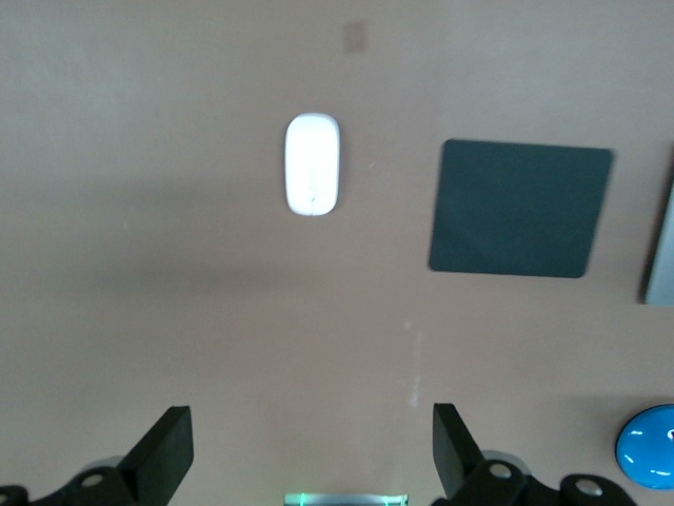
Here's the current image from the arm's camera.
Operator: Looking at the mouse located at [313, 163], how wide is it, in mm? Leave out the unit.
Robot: 63
